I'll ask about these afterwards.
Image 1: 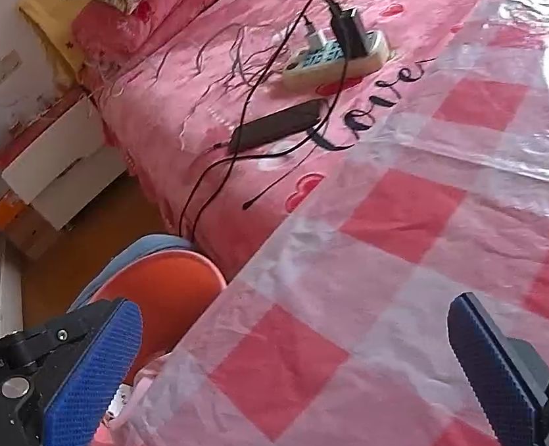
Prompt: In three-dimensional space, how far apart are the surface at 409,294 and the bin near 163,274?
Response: 30.4 centimeters

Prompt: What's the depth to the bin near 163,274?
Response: 42.7 centimeters

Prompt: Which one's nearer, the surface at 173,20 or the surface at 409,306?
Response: the surface at 409,306

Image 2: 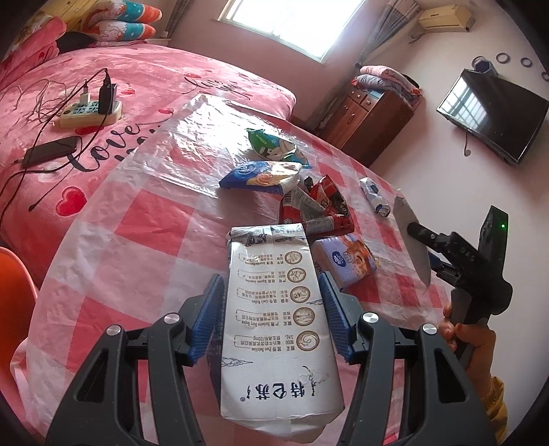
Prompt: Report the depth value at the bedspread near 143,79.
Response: 53.9 centimeters

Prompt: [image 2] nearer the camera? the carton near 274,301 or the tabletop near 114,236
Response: the carton

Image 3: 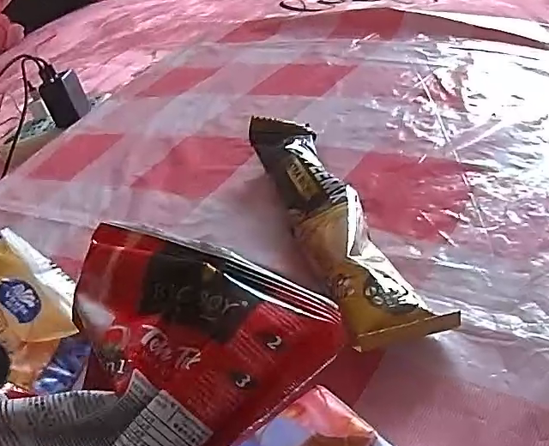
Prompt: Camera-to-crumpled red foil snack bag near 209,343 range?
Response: 12.6 centimeters

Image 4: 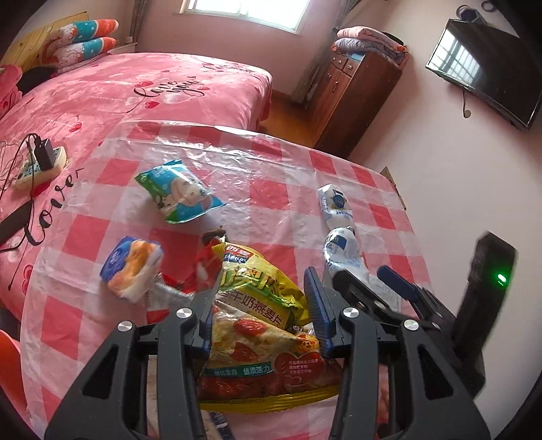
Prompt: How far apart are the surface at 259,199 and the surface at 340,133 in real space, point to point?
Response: 142.3 centimeters

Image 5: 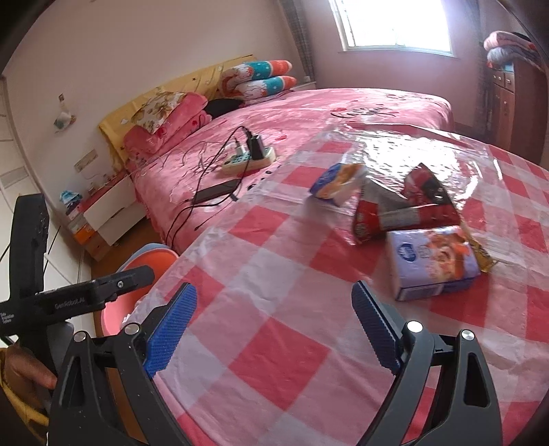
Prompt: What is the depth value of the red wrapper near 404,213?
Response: 16.0 centimeters

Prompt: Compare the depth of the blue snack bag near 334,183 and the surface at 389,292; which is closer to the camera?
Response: the surface at 389,292

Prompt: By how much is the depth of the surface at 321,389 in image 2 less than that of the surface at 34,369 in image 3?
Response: 7.8 centimeters

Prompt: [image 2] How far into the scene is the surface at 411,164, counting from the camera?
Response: 111.3 centimeters

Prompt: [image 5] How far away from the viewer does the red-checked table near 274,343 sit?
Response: 14.0 centimeters

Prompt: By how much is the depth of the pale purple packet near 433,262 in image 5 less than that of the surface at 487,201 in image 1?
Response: 7.6 centimeters

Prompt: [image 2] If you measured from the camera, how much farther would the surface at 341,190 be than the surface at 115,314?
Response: 25.2 centimeters

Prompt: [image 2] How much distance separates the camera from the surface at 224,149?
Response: 26.8 centimeters

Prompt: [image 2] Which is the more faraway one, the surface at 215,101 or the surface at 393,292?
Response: the surface at 215,101

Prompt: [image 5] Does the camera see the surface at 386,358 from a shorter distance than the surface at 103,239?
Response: yes

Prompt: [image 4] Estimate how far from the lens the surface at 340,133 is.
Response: 141.9 centimeters

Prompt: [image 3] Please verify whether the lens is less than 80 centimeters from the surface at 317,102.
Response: yes

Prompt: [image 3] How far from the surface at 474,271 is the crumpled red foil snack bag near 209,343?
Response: 9.6 centimeters

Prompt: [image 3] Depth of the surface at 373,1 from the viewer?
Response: 83.5 centimeters

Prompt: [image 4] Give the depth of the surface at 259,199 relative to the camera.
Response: 28.1 centimeters

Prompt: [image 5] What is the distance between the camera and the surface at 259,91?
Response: 167.0 centimeters

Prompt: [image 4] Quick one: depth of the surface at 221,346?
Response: 7.5 centimeters

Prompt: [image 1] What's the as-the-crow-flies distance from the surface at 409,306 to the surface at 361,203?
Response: 7.9 centimeters

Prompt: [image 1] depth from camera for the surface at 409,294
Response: 18.5 centimeters

